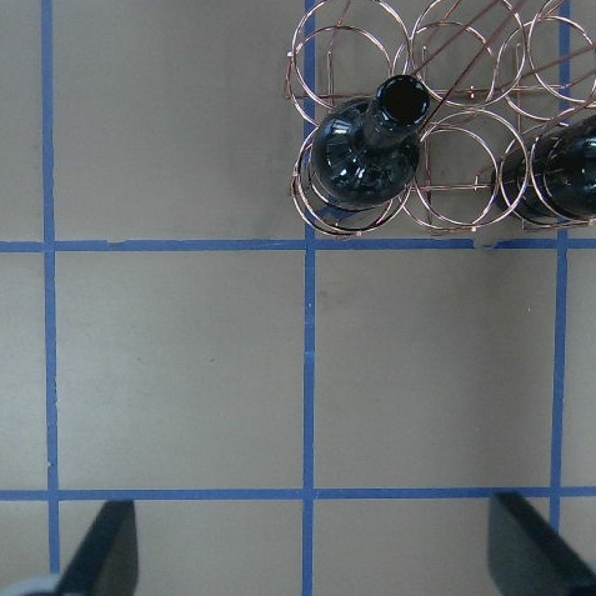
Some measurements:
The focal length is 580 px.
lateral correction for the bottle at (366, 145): Right.
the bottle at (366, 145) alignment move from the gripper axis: Right by 0.049 m, then up by 0.131 m.
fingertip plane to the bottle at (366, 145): 0.201 m.
